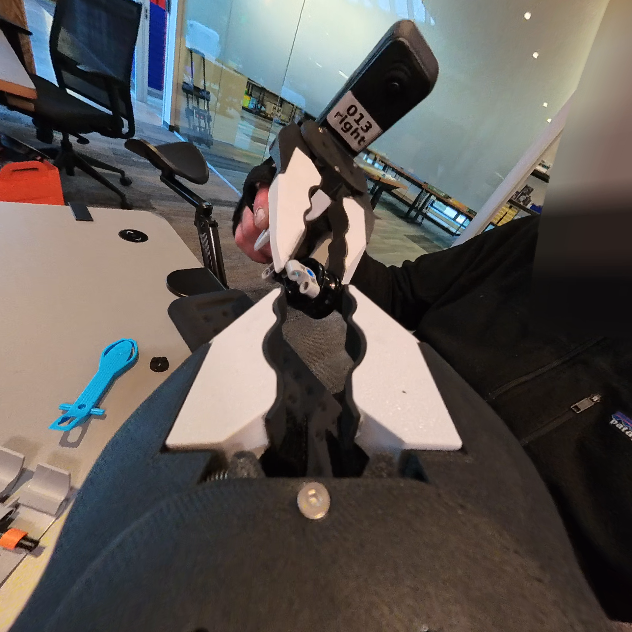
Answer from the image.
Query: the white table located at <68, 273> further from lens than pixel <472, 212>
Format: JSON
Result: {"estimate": false}
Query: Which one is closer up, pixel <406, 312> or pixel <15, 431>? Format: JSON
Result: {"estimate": "pixel <15, 431>"}
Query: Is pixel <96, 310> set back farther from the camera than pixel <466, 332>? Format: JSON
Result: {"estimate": false}
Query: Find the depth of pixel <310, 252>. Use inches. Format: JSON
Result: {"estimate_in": 8.3}
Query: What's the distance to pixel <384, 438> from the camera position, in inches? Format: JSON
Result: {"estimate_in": 2.6}
